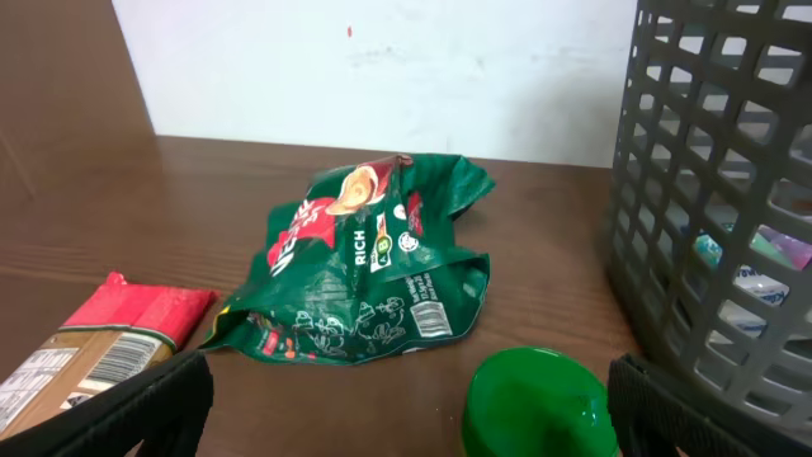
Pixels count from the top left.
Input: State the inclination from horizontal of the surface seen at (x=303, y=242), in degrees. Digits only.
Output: 37
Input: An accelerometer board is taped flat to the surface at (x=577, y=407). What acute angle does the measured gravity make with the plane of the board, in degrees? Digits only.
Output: 86
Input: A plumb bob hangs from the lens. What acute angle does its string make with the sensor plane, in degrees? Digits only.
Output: 33
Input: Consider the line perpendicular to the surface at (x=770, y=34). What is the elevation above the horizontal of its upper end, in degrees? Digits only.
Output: 3
